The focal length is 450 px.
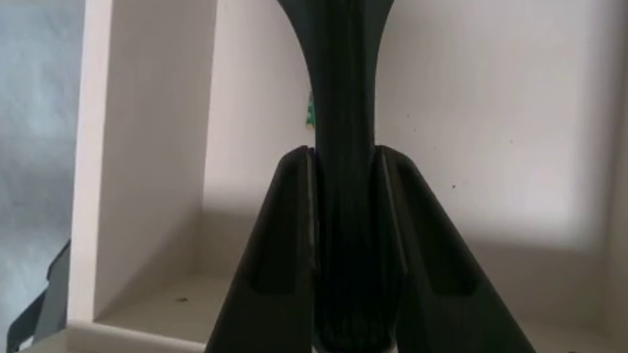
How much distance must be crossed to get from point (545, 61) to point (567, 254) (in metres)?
0.14

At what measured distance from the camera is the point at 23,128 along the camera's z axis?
84.7cm

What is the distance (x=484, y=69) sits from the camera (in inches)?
12.95

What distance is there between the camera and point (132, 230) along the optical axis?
287mm

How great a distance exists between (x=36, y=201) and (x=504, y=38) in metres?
0.88

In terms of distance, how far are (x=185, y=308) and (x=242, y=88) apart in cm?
17.9

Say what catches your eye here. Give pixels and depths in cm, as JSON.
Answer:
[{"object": "drawer", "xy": [150, 132], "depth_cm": 29.4}]

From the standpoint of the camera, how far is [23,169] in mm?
853

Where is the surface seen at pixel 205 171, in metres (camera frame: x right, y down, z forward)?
(-0.093, -0.004, 0.381)

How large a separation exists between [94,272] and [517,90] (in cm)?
31.0

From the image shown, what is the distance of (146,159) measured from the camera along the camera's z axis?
0.29 metres

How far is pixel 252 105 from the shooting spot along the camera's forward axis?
0.37m

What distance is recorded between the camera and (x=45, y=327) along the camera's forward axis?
576mm

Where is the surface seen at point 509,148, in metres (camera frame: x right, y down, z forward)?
(0.147, -0.021, 0.335)

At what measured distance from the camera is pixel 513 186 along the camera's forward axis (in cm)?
33.6
